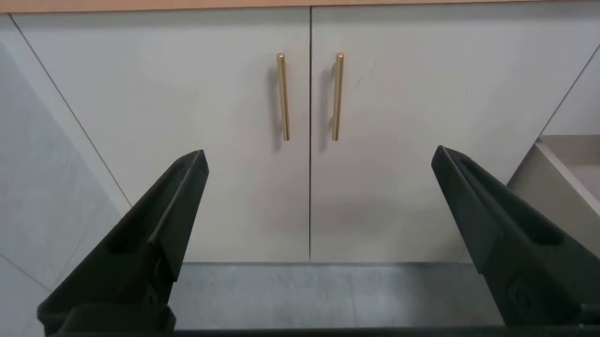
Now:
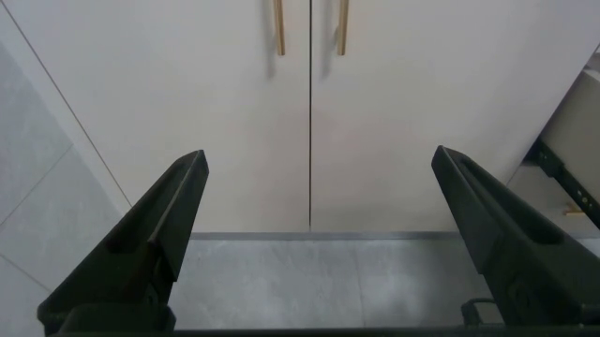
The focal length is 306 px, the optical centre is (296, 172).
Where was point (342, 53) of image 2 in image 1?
[337, 137]
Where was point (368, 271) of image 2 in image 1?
[362, 295]
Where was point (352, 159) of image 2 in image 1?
[347, 208]
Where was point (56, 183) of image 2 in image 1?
[95, 231]
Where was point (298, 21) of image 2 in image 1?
[301, 113]
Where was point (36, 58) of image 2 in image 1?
[84, 137]
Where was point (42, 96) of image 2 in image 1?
[86, 163]
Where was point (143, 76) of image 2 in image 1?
[171, 149]
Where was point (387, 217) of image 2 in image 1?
[378, 250]
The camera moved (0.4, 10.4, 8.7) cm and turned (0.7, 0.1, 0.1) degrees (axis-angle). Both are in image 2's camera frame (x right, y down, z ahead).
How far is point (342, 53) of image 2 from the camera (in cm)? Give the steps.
Same point in image 1: (337, 137)
Lens distortion: small
With the camera's turn undone = (337, 137) rotated by (-0.7, -0.1, -0.1) degrees = (336, 141)
Shift in y = 141 - 53 = 88 px
Pixels from centre = 141 - 172 = -31 px
Depth = (focal length * move down - pixels from centre * move ahead) / shift = (306 * 10.4 - (-31) * 8.7) / 88 = (3182.4 - (-269.7)) / 88 = 3452.1 / 88 = 39.2 cm
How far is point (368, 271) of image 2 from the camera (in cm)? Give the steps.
Same point in image 1: (362, 295)
Lens distortion: small
With the camera's turn undone = (362, 295) rotated by (-0.7, -0.1, -0.1) degrees = (362, 299)
Shift in y = 299 - 271 = 28 px
Pixels from centre = 299 - 172 = 127 px
Depth = (focal length * move down - pixels from centre * move ahead) / shift = (306 * 10.4 - 127 * 8.7) / 28 = (3182.4 - 1104.9) / 28 = 2077.5 / 28 = 74.2 cm
